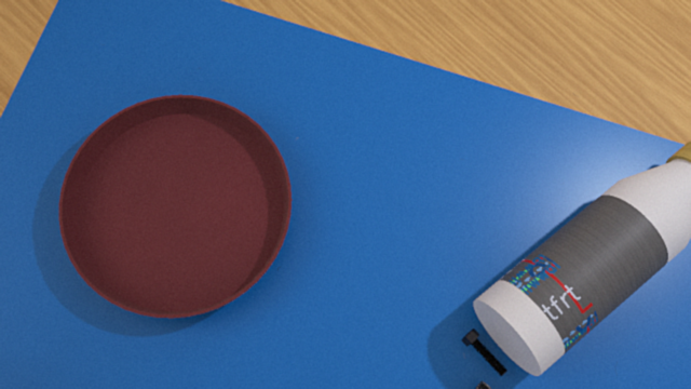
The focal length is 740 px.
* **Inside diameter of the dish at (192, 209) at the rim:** 11 cm
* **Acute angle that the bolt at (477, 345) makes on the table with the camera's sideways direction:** 47°
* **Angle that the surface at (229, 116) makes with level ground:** 75°
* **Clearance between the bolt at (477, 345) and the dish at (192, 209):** 10 cm
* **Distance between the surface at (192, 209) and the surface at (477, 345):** 16 cm
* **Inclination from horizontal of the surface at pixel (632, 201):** 31°
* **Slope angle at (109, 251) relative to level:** 0°
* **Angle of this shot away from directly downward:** 16°
